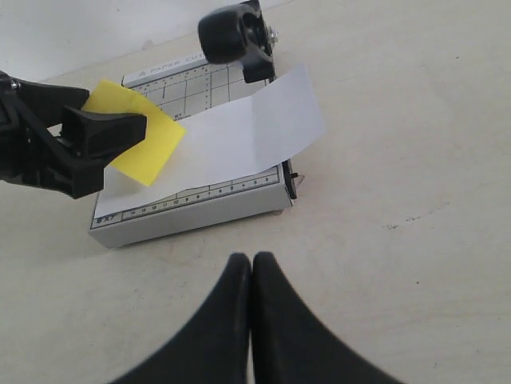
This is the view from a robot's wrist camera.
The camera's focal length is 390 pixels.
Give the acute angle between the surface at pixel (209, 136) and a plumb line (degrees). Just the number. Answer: 89
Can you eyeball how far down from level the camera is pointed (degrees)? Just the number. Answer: 49
